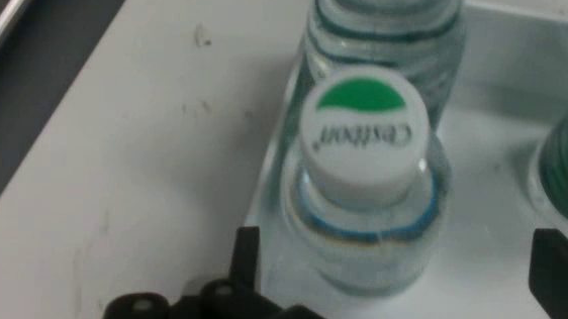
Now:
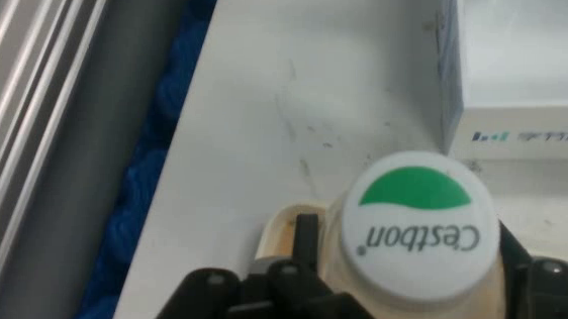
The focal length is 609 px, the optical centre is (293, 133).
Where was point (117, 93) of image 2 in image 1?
[6, 131]
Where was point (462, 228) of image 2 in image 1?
moved
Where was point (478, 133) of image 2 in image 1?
out of view
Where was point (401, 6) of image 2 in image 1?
[251, 176]
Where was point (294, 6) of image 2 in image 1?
[136, 141]
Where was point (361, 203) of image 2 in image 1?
moved
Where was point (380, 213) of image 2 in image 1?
moved
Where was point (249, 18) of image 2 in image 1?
[82, 142]
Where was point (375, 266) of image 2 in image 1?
moved
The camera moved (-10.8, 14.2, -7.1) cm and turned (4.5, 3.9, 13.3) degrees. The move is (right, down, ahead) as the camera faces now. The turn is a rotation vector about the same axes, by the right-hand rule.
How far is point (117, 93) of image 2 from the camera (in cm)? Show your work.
In image 1: (6, 131)
Lens distortion: small
Corrected for the turn = (6, 131) rotated by (-4.5, -3.9, -13.3) degrees = (-35, 253)
Shift in y = 253 − 93 = 160 px
Pixels from centre = 253 − 133 = 120 px
Depth = (focal length × move down − pixels from centre × move ahead) / shift = (609 × 14.2 − 120 × (-7.1)) / 160 = (8647.8 − (-852)) / 160 = 9499.8 / 160 = 59.4 cm
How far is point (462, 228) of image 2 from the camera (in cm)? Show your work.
In image 1: it moved, so can't triangulate
Depth ≈ 14.6 cm
